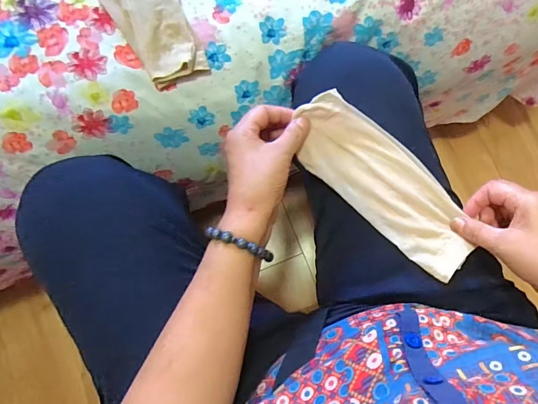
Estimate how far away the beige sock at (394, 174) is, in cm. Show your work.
Opposite edges: (298, 107), (469, 254)
Real size ≈ 22.1 cm
Apparent size = sqrt((469 - 298)^2 + (254 - 107)^2) = 225 px
Focal length ≈ 380 px
Depth = focal length * real size / apparent size = 380 * 22.1 / 225 = 37.3 cm
